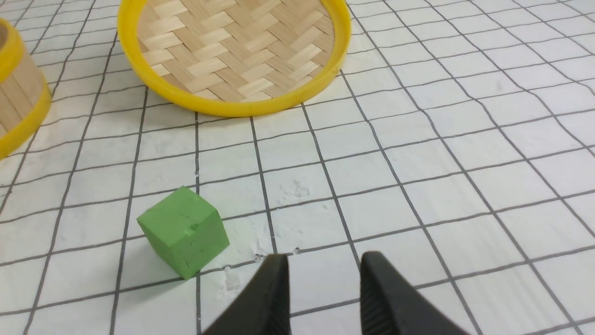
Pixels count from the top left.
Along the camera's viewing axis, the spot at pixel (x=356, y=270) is 9.5 in out.
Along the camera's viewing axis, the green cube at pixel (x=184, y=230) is 8.9 in out.
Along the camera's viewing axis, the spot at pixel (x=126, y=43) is 14.7 in out.
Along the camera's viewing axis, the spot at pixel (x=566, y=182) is 11.1 in out.
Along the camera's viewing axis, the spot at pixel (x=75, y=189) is 12.2 in out.
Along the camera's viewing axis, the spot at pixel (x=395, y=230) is 10.3 in out.
